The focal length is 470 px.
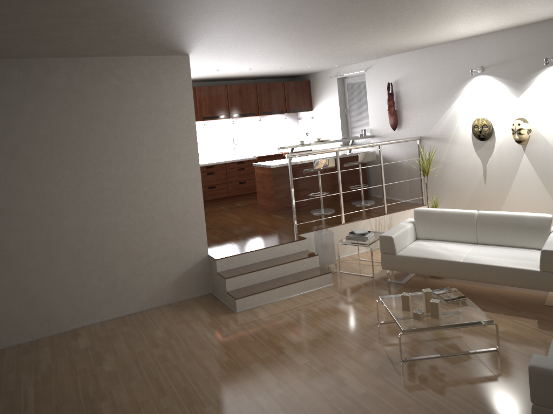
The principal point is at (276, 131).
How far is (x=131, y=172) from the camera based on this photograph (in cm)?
517

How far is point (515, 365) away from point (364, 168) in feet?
16.0

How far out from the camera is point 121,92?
513 centimetres

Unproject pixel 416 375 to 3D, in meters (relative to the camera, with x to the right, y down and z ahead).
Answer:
(1.03, 1.81, 3.49)

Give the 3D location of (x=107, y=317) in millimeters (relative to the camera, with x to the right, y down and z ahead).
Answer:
(-1797, 1982, 5036)

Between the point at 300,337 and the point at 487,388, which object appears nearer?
the point at 487,388

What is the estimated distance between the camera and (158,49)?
4.87 meters

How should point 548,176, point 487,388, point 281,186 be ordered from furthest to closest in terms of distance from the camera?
point 281,186 > point 548,176 > point 487,388

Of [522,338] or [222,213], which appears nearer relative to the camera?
[522,338]

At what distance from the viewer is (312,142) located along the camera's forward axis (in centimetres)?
769

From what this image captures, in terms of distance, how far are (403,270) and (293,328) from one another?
1.43m

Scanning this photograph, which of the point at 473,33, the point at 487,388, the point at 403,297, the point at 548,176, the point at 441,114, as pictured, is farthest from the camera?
the point at 441,114

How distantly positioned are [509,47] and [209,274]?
4520 mm

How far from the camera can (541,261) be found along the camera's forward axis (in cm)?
431

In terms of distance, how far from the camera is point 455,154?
6612 millimetres

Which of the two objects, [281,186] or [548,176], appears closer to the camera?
[548,176]

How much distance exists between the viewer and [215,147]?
31.0 feet

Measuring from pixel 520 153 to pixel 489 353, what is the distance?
2821 millimetres

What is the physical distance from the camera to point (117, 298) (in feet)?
16.7

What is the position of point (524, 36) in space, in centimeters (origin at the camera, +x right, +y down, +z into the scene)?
(291, -111, 555)

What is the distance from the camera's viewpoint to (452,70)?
652 centimetres

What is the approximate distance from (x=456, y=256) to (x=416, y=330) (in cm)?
143

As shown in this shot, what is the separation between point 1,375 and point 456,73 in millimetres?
6116
